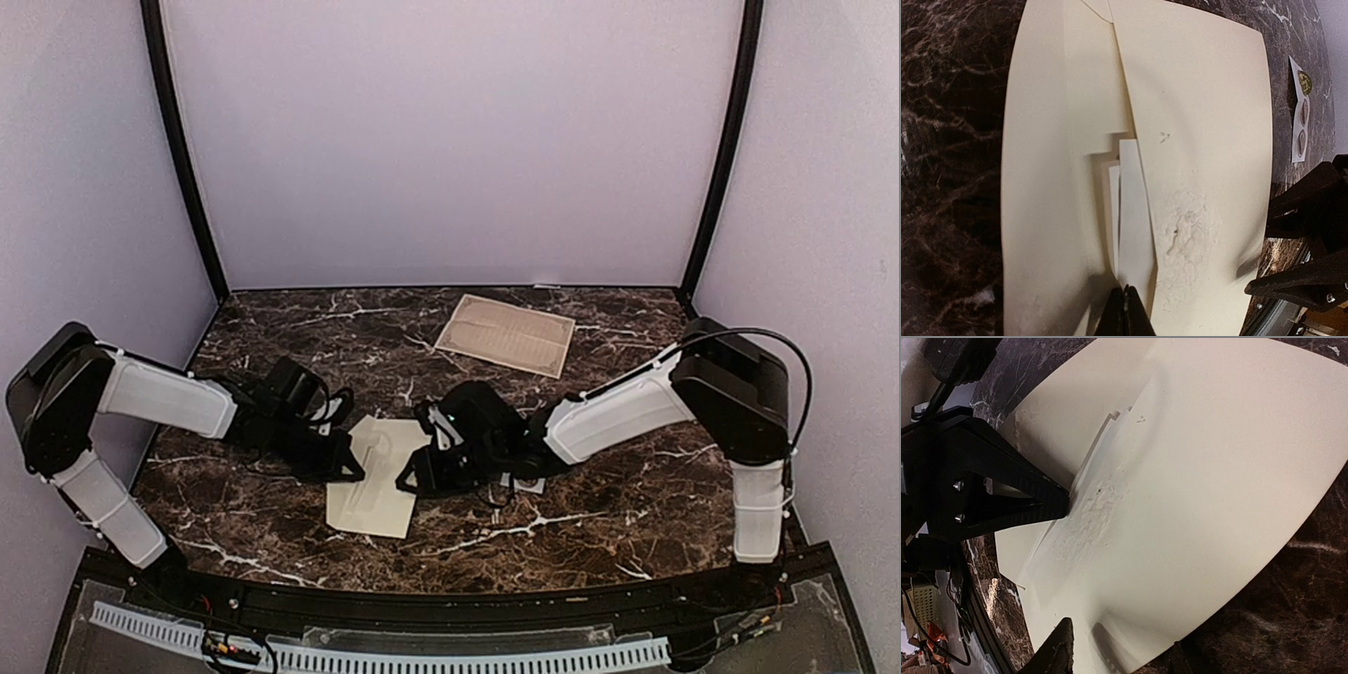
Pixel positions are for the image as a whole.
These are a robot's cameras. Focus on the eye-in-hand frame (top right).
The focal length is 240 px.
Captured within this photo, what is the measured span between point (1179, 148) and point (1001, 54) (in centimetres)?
7.6

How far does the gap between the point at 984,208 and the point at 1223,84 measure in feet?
0.399

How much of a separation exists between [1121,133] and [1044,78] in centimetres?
3.3

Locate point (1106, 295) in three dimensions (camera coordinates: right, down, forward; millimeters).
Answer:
(-5, 50, 87)

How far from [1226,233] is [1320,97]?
0.364 metres

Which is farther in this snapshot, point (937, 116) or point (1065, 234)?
point (1065, 234)

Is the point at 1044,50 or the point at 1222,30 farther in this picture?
the point at 1222,30

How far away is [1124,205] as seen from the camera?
0.087 metres

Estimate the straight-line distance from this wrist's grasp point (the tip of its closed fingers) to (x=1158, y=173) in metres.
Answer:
0.054

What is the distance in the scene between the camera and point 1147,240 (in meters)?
0.094

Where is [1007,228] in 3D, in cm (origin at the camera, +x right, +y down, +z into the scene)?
(-3.5, 1.8, 6.7)

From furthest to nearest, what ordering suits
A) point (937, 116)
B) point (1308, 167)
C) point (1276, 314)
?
point (1276, 314)
point (1308, 167)
point (937, 116)

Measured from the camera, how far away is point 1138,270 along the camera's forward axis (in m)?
0.094

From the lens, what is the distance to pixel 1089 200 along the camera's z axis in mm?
80

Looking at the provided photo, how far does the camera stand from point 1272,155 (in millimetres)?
169

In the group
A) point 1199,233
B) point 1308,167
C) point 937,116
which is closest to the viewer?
point 937,116

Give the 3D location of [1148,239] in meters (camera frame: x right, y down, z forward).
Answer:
(0.012, 0.029, 0.094)

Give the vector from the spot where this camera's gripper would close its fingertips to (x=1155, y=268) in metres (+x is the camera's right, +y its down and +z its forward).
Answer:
(0.014, -0.011, 0.006)

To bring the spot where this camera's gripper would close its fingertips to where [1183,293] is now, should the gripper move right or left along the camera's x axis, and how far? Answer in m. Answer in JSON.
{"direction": "right", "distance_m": 0.031}

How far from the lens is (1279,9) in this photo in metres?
0.177

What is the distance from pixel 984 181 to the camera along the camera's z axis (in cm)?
6.3

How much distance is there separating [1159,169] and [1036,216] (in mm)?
50

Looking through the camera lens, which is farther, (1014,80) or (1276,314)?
(1276,314)

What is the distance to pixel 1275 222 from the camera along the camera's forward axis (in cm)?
14.4

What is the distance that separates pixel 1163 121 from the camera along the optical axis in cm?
9.3

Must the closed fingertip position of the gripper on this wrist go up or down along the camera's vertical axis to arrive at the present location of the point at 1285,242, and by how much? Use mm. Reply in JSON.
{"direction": "down", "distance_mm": 34}
